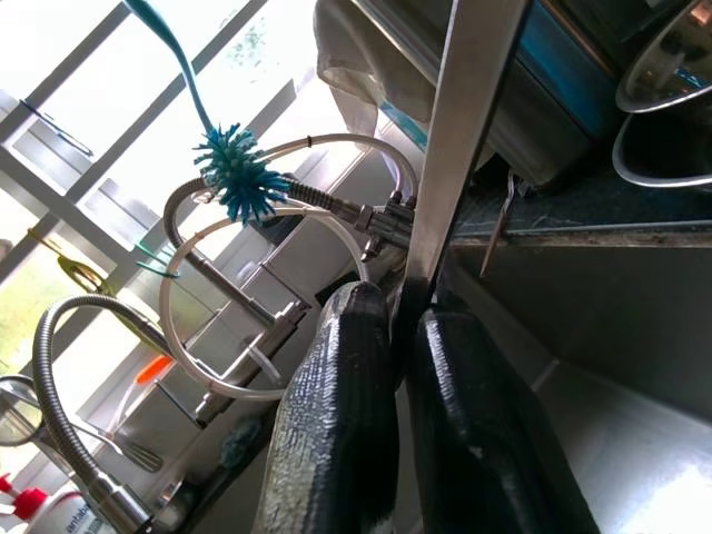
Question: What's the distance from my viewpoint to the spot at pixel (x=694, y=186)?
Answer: Depth: 170 millimeters.

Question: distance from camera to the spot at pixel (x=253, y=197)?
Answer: Roughly 372 millimeters.

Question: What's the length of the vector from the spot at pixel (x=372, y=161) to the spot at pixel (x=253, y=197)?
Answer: Just about 235 millimeters.

